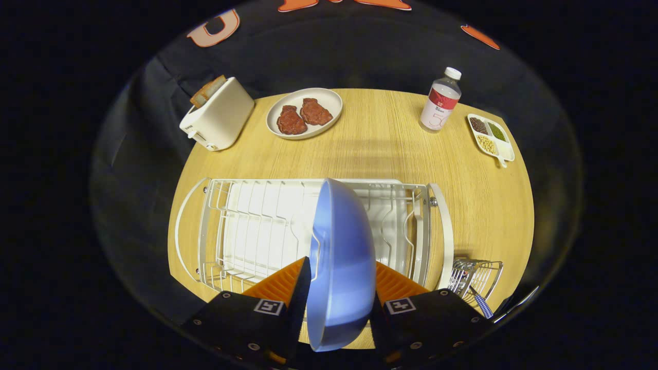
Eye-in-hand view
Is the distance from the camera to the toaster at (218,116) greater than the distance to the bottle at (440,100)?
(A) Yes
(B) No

A

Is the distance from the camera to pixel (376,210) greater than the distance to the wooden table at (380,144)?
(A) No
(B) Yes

A

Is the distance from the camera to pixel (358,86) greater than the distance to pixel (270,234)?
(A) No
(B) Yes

B

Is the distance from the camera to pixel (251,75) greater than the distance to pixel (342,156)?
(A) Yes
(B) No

A

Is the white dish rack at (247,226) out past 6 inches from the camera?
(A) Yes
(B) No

A

